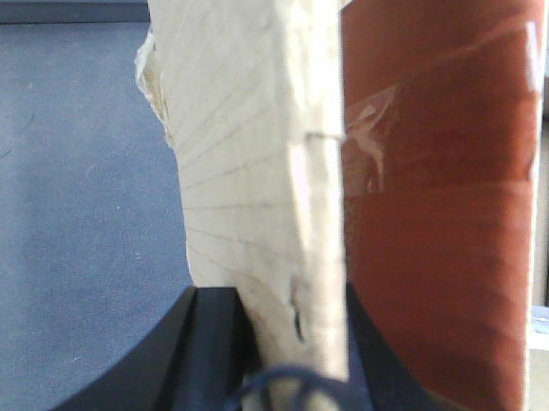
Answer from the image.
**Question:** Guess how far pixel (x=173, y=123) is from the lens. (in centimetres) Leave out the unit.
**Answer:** 19

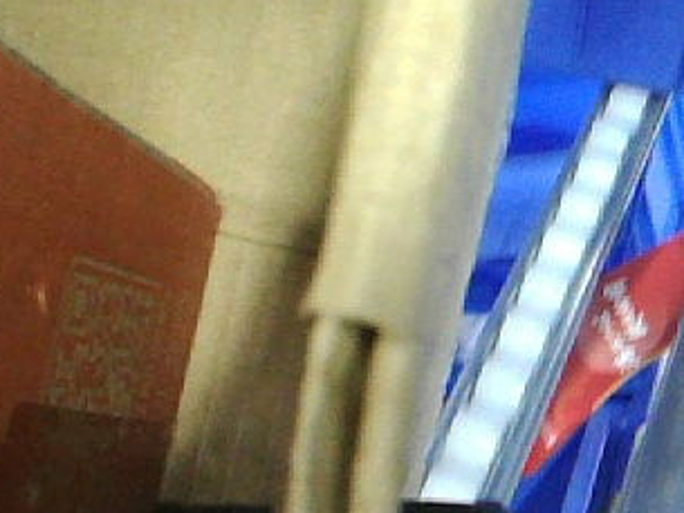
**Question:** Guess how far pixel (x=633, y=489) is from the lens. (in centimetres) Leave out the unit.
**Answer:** 45

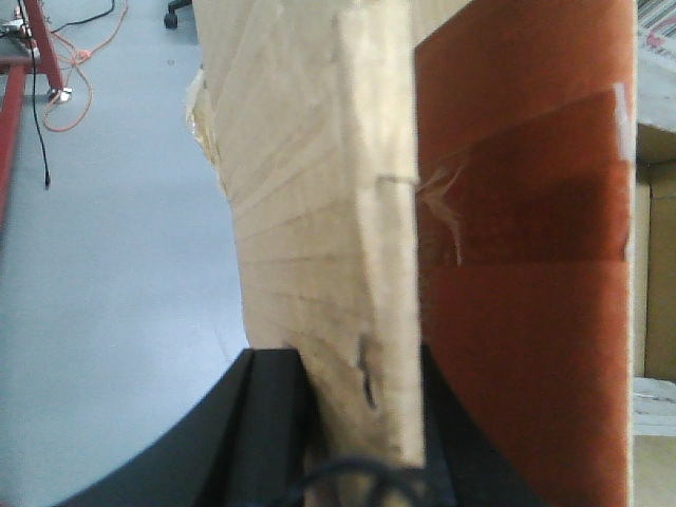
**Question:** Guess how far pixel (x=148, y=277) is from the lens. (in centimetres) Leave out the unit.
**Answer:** 139

